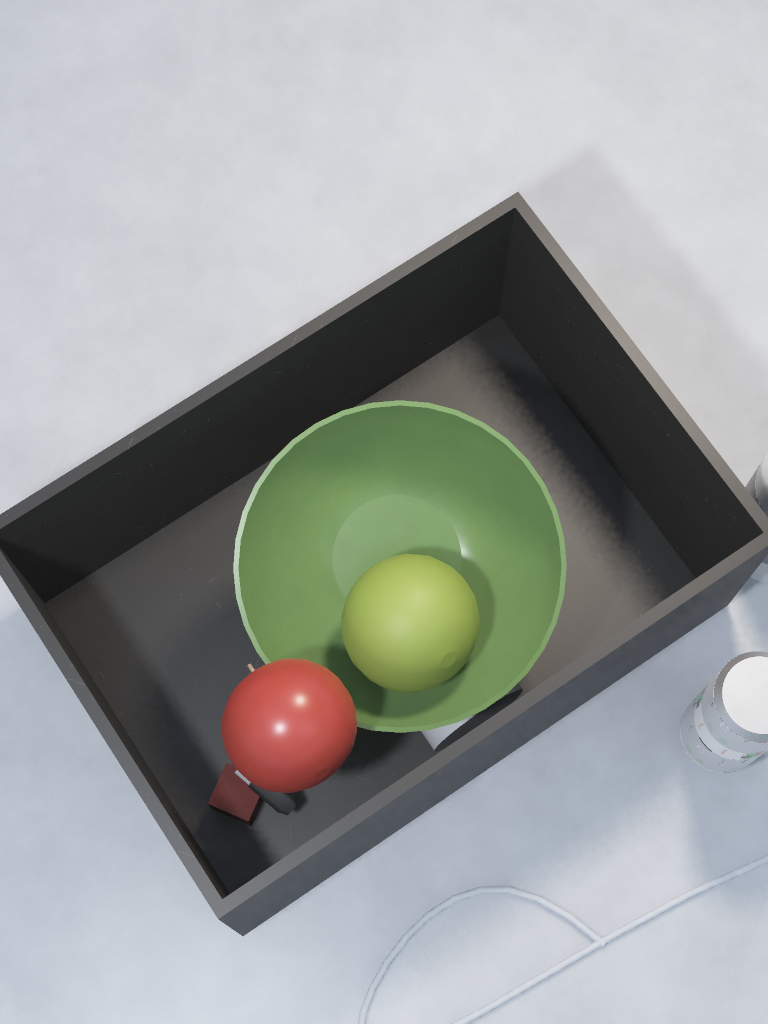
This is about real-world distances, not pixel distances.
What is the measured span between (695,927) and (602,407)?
33.3 centimetres

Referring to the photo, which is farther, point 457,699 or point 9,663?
point 9,663

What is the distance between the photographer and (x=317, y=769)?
985 mm

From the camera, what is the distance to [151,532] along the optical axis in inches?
46.68

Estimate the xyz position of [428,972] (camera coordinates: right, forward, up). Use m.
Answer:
(0.028, 1.114, -0.287)

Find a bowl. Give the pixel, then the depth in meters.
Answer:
(388, 509), 1.096 meters

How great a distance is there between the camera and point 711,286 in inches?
48.97

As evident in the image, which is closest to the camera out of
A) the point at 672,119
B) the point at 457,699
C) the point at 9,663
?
the point at 457,699

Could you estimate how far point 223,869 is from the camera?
112.9 centimetres

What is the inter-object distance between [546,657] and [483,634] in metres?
0.094

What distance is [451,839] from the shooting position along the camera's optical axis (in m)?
1.137

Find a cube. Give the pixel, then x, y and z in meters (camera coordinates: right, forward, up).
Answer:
[235, 797], at (-0.092, 1.114, -0.178)

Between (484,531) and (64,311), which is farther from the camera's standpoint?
(64,311)

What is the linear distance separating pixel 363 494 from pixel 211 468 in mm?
113

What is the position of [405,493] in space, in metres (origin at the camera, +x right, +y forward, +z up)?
(0.013, 1.096, 0.011)

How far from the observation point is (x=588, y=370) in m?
1.130

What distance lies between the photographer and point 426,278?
1088 millimetres

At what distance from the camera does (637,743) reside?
115.4 cm

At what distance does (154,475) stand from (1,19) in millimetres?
419
